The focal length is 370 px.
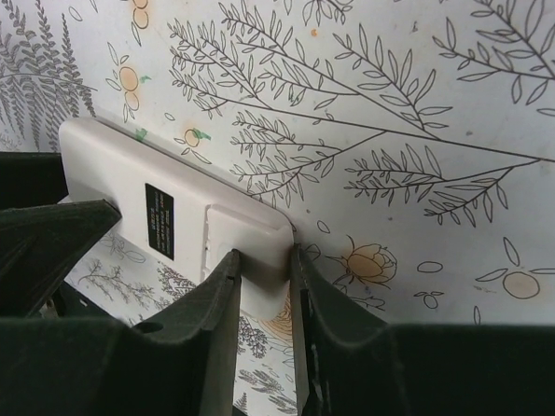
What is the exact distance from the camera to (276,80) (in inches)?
4.94

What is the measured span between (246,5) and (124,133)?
98mm

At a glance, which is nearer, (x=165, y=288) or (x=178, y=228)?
(x=178, y=228)

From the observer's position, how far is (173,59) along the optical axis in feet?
0.483

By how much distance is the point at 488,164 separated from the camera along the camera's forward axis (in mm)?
101

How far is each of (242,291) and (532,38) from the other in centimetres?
12.8

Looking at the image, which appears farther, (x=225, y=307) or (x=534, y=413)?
(x=225, y=307)

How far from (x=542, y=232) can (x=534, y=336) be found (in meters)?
0.082

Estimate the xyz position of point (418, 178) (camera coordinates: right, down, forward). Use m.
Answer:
(0.043, -0.009, 0.113)

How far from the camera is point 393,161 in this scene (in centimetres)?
11.5

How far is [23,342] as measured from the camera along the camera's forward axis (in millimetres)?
33

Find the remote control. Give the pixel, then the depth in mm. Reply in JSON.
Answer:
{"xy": [158, 188], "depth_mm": 158}

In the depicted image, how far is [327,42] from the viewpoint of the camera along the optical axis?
0.364 feet

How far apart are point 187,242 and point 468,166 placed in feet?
0.373

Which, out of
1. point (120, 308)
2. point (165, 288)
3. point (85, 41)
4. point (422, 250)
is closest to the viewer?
point (422, 250)

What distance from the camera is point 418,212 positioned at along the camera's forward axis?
11.7 cm

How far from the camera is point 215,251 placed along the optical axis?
6.10 inches

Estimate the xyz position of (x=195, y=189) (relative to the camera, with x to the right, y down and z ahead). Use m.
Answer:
(-0.034, -0.007, 0.150)
